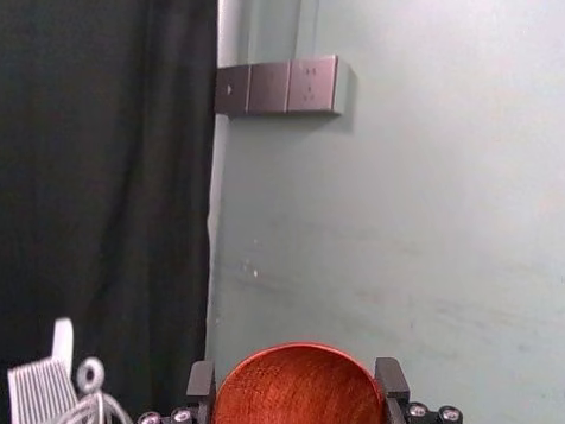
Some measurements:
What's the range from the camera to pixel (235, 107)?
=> About 845 millimetres from the camera.
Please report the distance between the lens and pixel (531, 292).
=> Somewhere near 600 millimetres.
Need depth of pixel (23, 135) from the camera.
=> Roughly 725 millimetres.
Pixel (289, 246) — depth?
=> Its depth is about 826 millimetres.
